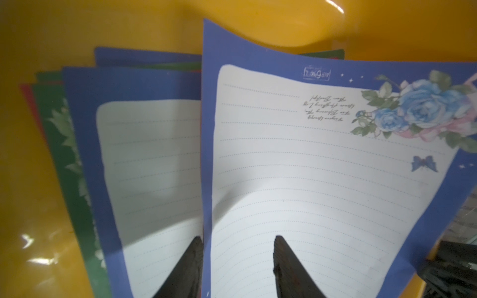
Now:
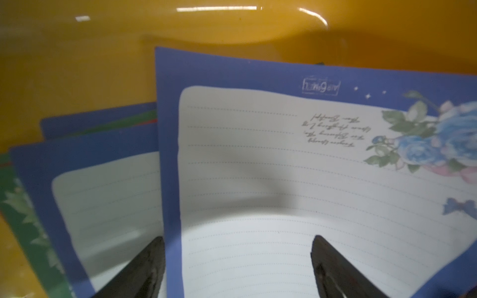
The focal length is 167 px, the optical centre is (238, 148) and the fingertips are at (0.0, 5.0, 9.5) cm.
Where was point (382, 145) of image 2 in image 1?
[363, 118]
